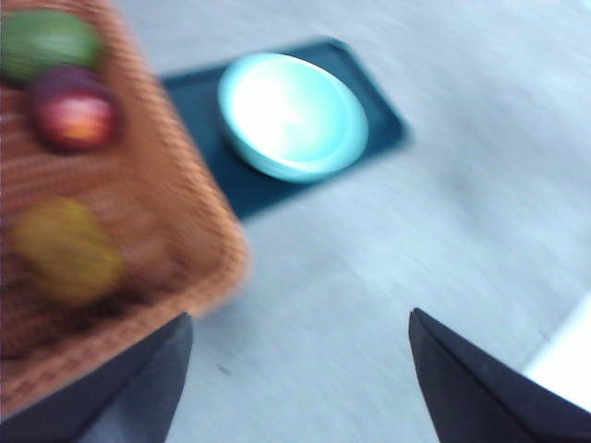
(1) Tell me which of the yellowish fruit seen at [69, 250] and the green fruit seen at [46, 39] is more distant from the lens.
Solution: the green fruit
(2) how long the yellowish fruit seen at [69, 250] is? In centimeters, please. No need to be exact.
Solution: around 7 cm
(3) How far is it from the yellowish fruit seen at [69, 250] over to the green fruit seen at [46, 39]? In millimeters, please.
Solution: around 164 mm
